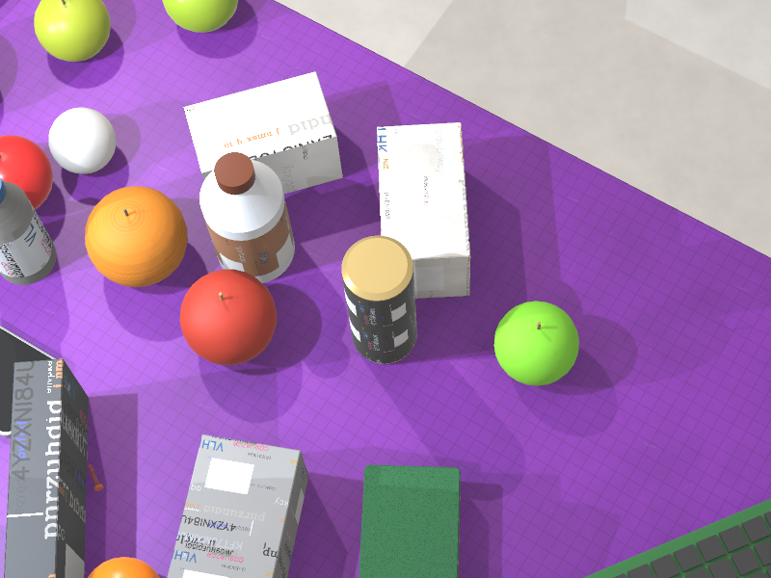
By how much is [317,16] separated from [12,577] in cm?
129.3

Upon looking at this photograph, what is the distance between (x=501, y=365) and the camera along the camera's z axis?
1.15 m

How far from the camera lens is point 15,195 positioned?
3.756ft

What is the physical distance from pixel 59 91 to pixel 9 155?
12.1 centimetres

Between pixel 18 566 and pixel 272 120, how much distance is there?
409 mm

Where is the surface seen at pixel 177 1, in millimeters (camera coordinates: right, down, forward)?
(-182, -252, 1276)

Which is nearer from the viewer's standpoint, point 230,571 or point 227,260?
point 230,571

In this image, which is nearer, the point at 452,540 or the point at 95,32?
the point at 452,540

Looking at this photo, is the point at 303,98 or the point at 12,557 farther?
the point at 303,98

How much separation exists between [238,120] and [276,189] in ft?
0.31

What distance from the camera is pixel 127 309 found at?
47.73 inches

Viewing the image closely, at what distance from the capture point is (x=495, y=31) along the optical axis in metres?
2.14

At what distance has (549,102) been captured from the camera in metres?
2.08

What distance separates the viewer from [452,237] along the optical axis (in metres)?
1.14

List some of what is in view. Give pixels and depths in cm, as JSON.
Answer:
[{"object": "bottle", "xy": [248, 217], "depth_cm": 112.4}, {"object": "ball", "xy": [82, 141], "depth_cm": 122.1}]

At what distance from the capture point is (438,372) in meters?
1.18

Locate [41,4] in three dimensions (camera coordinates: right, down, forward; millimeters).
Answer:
(-301, -250, 1277)

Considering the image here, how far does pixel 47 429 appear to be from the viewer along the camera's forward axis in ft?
3.54
